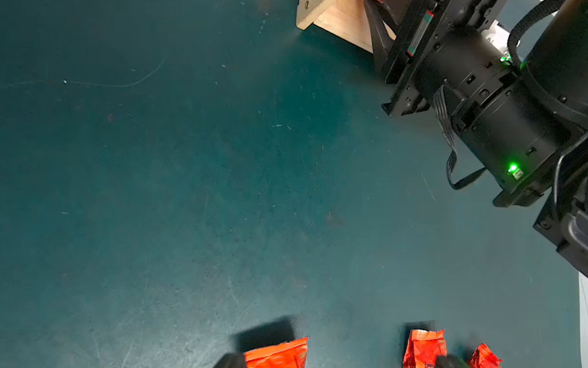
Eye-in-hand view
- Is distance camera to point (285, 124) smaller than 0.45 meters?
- Yes
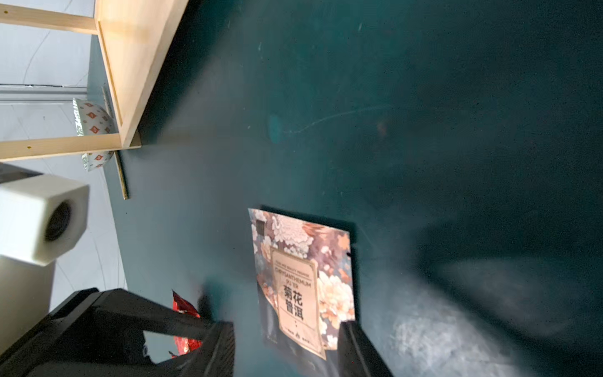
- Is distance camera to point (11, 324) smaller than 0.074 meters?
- No
